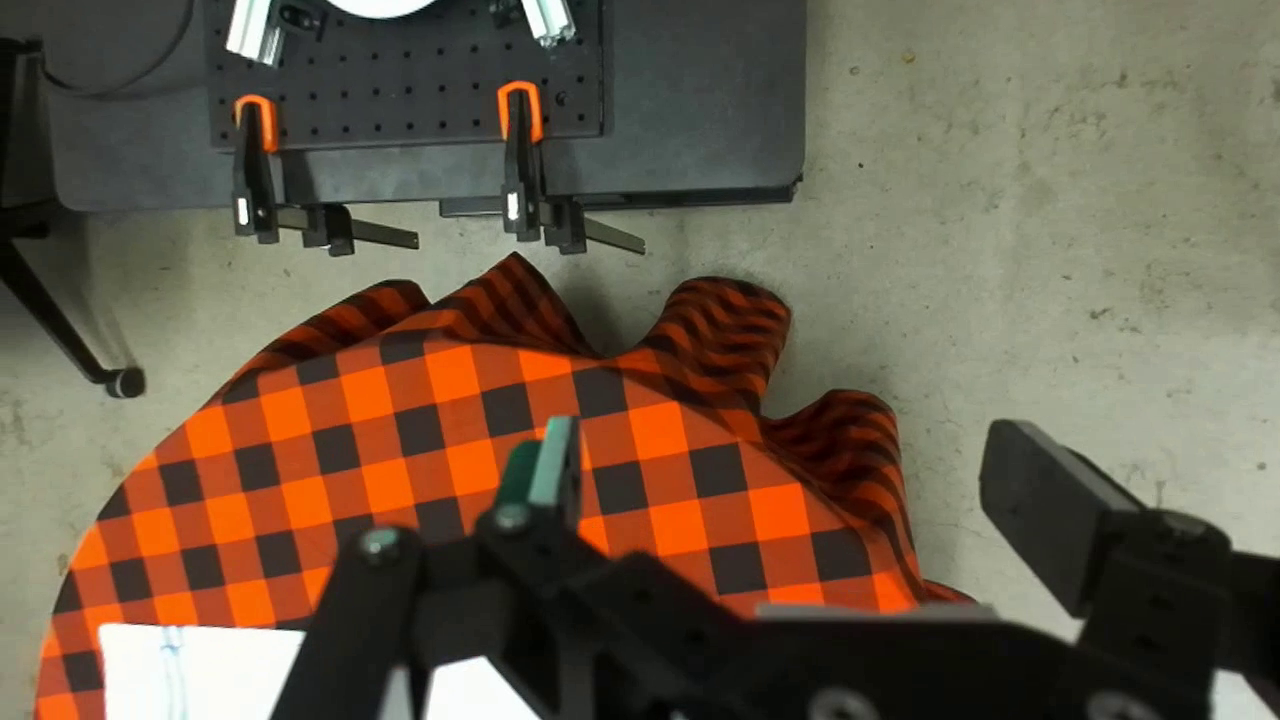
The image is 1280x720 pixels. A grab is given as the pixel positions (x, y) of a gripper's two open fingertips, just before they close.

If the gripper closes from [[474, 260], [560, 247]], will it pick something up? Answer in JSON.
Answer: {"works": false, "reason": "slips"}

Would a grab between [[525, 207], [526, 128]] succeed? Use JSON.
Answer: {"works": false, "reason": "too_narrow"}

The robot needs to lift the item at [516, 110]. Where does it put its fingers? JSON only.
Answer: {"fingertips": [[490, 177], [562, 159]]}

